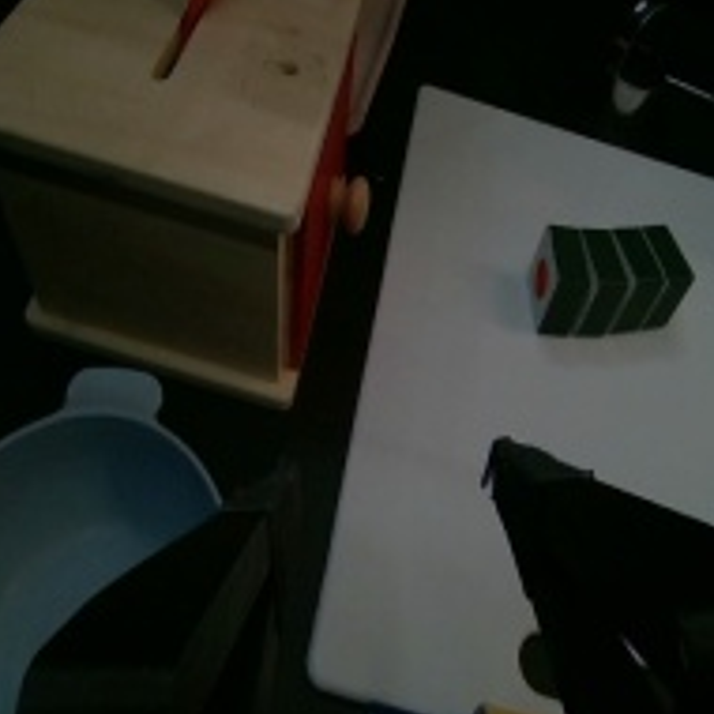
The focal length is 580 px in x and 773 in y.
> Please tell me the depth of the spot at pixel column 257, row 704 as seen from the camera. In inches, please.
I'd say 4.2 inches.
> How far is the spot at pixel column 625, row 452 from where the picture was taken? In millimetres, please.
Around 310 millimetres.
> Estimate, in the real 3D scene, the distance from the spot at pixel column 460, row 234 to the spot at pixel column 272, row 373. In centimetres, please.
The distance is about 15.2 centimetres.
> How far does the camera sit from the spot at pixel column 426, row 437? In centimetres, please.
30.2 centimetres.
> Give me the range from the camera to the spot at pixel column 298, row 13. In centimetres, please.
It's 29.1 centimetres away.
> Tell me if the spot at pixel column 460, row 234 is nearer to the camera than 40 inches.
Yep
